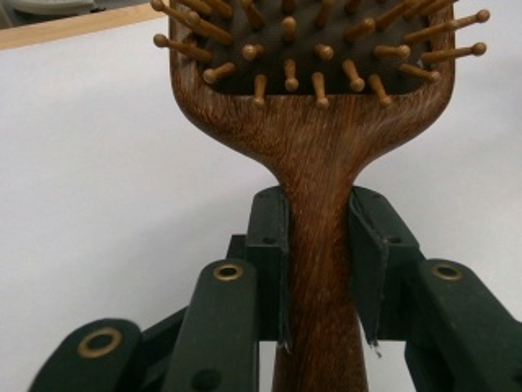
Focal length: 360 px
**Given the spot at (125, 43) and the handle near (318, 270), return the one farther from the camera.**
The spot at (125, 43)

**What distance is the spot at (511, 281) from the camera at?**
178 millimetres

**Has the spot at (392, 329) got more than 140 millimetres of space between it and the camera?**
No

**Please determine how far apart the spot at (434, 275) and the handle near (318, 270) are.**
28 millimetres

**Estimate how far from the lens the spot at (263, 200) is.**
92 millimetres

**From where this photo was taken, how far away is the spot at (372, 239)?**
75 millimetres

**Can you estimate how far the spot at (263, 200) is from the spot at (125, 43)?**
316 millimetres

